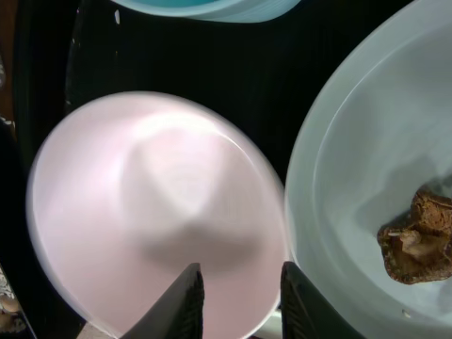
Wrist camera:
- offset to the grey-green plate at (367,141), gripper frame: Right by 6 cm, up by 2 cm and forward by 6 cm.
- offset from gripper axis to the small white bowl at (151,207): Left by 5 cm and down by 2 cm.
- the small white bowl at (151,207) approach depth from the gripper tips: 7 cm.
